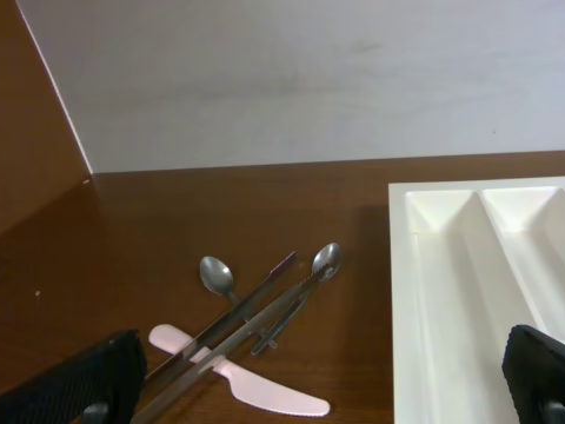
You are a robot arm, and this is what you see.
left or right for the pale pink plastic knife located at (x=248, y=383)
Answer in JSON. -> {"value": "left"}
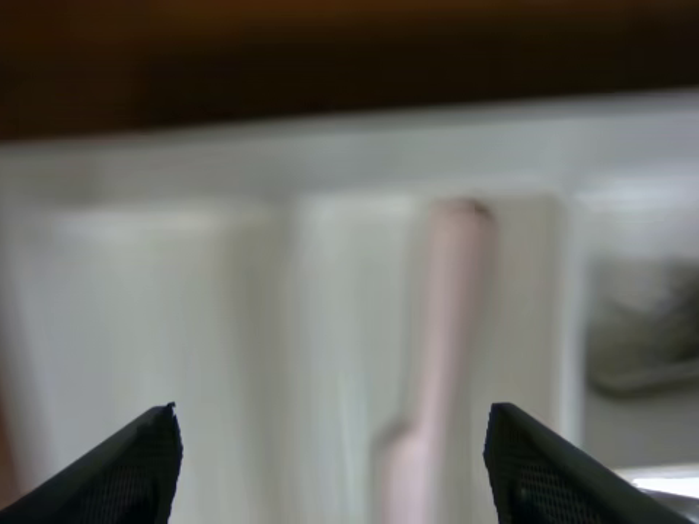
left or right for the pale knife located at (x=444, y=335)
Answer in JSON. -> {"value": "right"}
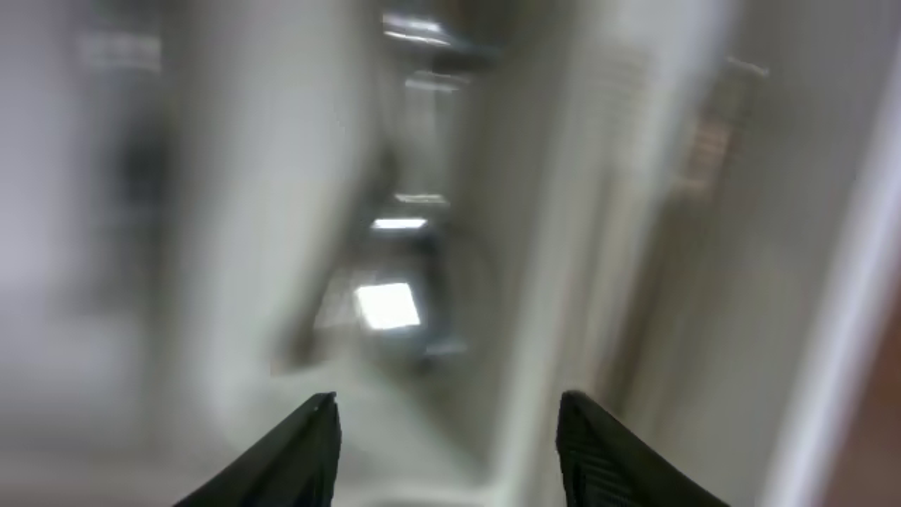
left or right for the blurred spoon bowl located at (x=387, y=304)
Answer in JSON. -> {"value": "left"}
